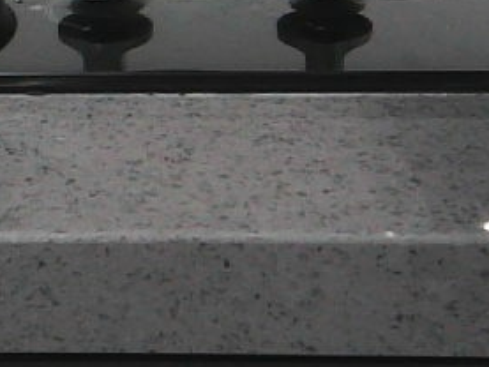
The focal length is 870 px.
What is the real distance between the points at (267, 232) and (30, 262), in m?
0.065
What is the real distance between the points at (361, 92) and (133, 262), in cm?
11.4
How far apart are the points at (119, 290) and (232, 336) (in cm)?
3.5
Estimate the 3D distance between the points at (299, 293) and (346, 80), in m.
0.096
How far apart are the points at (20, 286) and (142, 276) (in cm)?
3.4
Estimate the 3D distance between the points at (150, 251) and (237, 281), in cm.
2.5
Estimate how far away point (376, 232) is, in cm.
23.3
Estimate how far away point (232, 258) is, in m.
0.234
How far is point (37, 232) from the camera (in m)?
0.234
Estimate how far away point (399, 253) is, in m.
0.233
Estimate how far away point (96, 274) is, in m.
0.237
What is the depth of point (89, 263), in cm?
23.6
